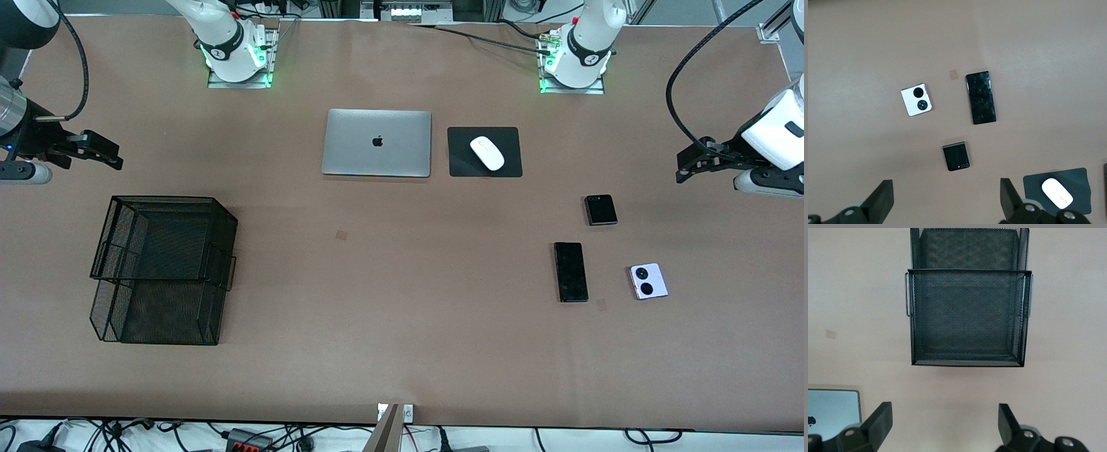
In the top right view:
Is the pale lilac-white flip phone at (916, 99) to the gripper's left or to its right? Left
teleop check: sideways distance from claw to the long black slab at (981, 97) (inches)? Right by 3.2 in
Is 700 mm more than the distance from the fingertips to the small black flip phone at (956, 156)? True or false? True
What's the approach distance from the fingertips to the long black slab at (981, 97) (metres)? 0.406 m
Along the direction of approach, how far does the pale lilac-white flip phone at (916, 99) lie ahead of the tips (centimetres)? 40.4 cm
